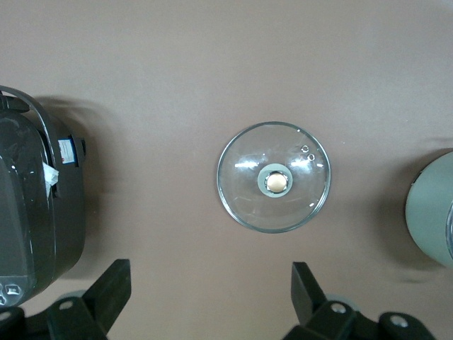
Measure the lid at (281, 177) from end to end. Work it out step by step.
True span ≈ 23.9 cm
Edge pixels: (217, 177), (330, 177)
Apparent span = 330 - 217 = 113 px
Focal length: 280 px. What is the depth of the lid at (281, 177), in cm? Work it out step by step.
Depth = focal length × true span / apparent span = 280 × 23.9 / 113 = 59.2 cm
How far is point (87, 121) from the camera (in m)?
0.592
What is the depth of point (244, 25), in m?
0.550
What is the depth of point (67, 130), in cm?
54.3
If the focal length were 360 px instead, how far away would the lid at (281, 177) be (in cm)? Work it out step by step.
Depth = focal length × true span / apparent span = 360 × 23.9 / 113 = 76.1 cm
